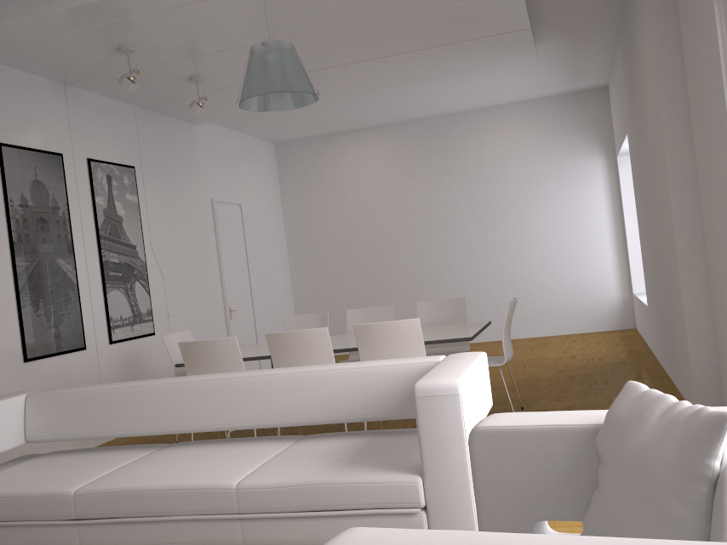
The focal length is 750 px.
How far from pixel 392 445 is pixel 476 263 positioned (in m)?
8.32

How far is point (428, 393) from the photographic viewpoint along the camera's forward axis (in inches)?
108

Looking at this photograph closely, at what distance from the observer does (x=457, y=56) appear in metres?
7.60

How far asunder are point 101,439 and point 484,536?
636cm

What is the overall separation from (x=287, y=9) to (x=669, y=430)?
4.91m

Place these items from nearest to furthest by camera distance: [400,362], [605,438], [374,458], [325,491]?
[605,438] → [325,491] → [374,458] → [400,362]

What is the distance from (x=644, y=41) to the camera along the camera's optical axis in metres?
5.67

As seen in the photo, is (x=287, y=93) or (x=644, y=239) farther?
(x=644, y=239)

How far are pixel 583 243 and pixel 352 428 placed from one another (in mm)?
5968

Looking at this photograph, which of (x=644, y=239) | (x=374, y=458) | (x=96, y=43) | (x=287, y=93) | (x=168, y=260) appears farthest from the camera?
(x=168, y=260)

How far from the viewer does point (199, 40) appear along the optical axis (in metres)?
6.21

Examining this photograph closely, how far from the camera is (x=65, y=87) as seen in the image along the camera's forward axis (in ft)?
23.0

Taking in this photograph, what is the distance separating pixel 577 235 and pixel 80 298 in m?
7.05

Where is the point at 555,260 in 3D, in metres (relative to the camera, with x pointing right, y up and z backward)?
(2.82, 0.18, -11.06)

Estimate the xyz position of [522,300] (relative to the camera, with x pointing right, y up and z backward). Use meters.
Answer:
(2.37, -0.42, -11.21)

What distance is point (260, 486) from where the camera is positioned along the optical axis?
2944mm

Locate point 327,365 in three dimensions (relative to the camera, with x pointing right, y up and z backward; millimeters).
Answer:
(-173, -445, -3625)

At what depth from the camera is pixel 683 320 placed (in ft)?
17.6

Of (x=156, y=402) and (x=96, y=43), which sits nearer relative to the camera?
(x=156, y=402)

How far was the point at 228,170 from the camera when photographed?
10476 mm

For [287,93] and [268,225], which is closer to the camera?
[287,93]

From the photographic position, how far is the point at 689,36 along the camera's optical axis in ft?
15.8

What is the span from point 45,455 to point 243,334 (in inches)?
247
